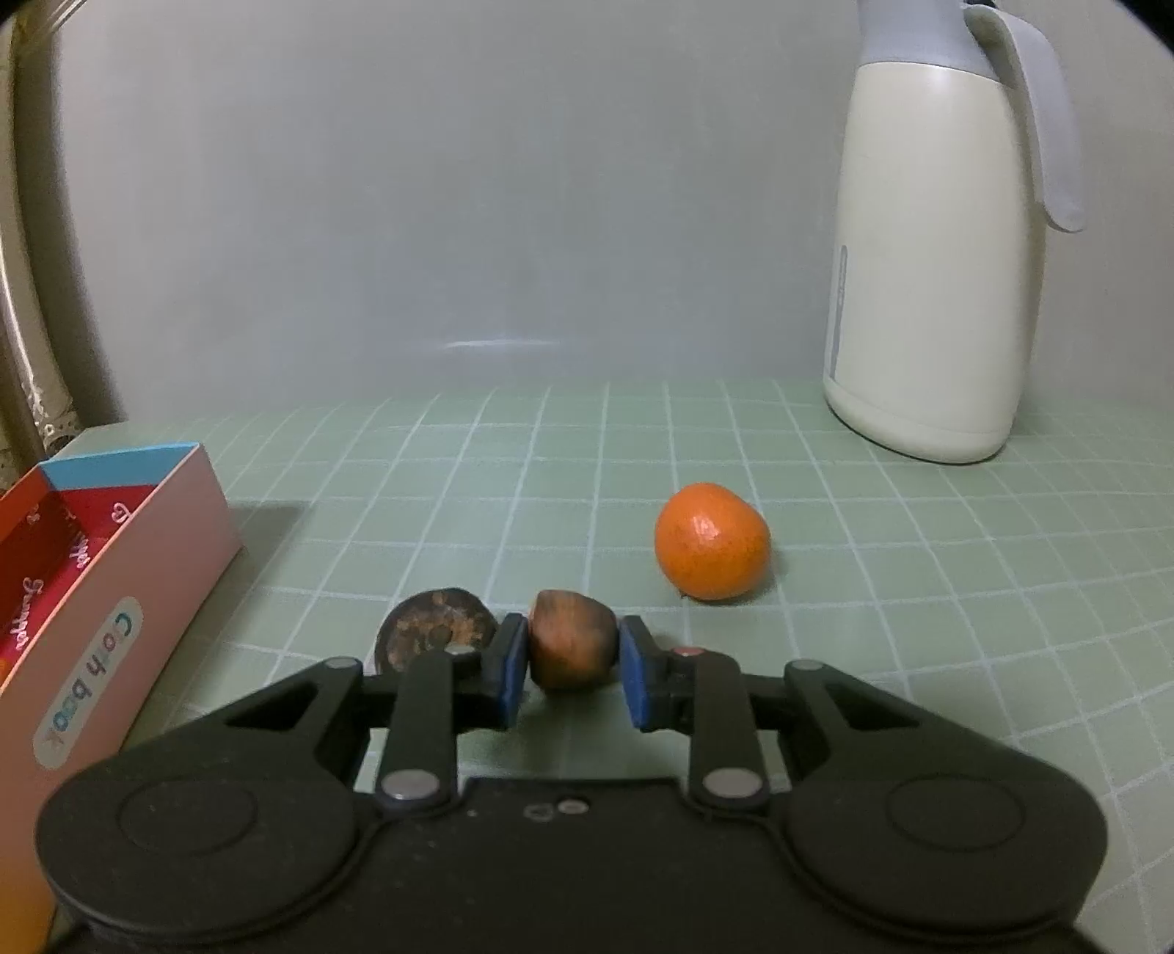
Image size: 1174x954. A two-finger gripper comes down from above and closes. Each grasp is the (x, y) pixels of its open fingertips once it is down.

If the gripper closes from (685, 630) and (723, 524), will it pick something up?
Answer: Yes

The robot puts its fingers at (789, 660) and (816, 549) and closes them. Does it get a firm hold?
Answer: No

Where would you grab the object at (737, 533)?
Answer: [[635, 549], [788, 595]]

